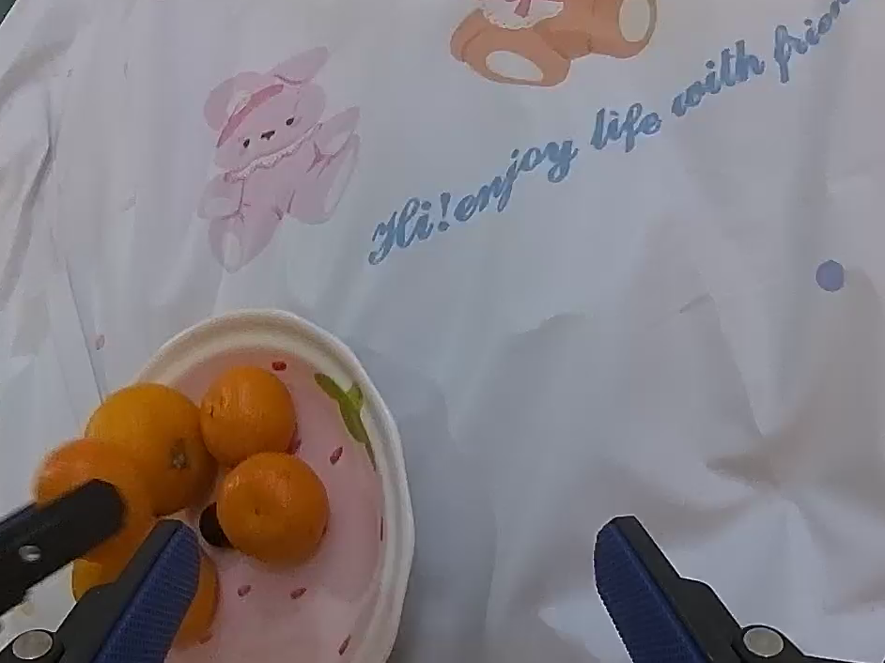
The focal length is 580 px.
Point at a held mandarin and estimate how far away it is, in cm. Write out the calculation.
Location: (271, 505)
Edge pixels: (218, 482), (325, 531)
Span in pixels = √((325 - 218)² + (531 - 482)²) = 118 px
Physical span ≈ 4.5 cm
Depth = focal length × physical span / span in pixels = 580 × 4.5 / 118 = 22.1 cm
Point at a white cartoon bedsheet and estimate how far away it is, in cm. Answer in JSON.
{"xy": [702, 358], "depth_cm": 16.8}
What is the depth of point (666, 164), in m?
0.19
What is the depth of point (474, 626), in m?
0.18
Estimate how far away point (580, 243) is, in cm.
19.7
